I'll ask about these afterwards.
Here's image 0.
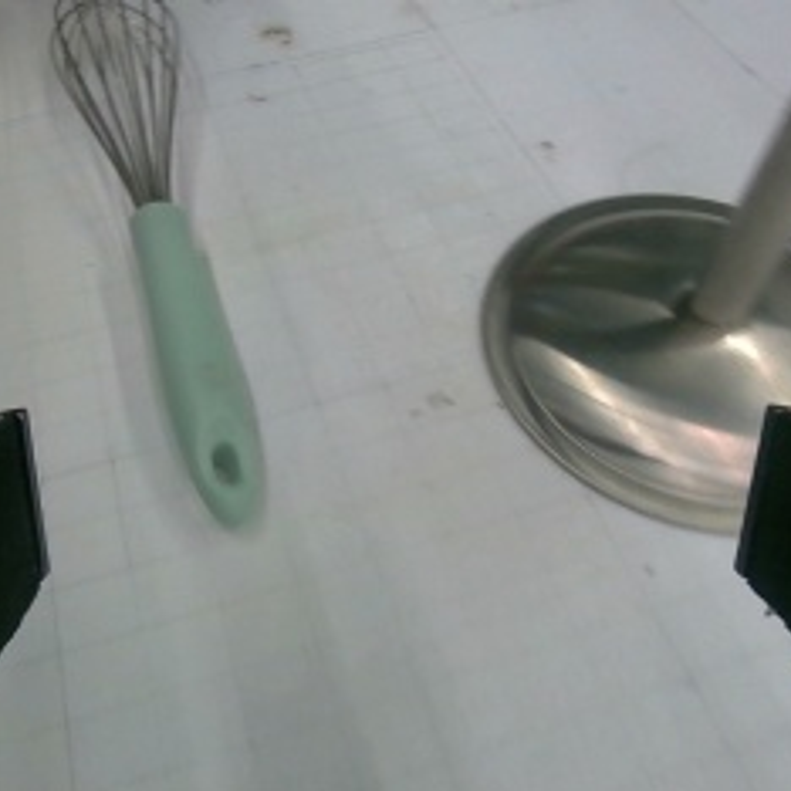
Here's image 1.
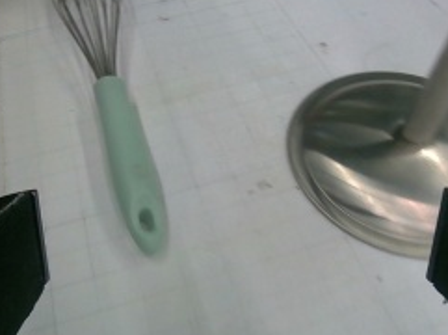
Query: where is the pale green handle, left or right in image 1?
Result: left
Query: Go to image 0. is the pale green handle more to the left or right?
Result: left
